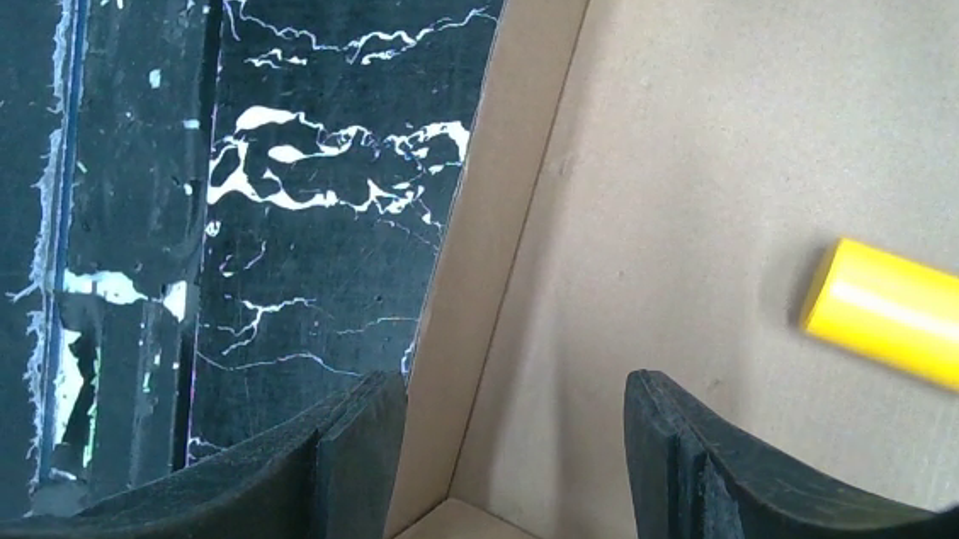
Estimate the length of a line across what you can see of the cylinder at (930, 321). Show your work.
Actual size ~ 3.0 cm
Edge pixels: (911, 375), (948, 274)
Apparent size = sqrt((948 - 911)**2 + (375 - 274)**2) = 108 px
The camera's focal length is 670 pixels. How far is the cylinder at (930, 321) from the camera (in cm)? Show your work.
Distance from the camera = focal length * actual size / apparent size = 670 * 3.0 / 108 = 18.6 cm
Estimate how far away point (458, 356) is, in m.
0.207
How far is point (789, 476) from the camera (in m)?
0.086
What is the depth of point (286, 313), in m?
0.255
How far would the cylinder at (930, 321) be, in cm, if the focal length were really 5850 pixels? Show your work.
Distance from the camera = focal length * actual size / apparent size = 5850 * 3.0 / 108 = 162.5 cm
